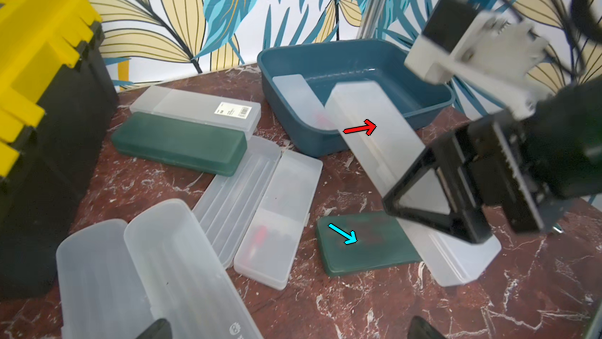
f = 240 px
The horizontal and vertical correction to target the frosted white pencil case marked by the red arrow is 85 mm right and 33 mm up.
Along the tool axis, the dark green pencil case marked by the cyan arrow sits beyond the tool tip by 195 mm.
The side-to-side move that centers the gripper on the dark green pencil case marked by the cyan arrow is 88 mm right.
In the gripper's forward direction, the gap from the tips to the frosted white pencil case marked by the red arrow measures 178 mm.
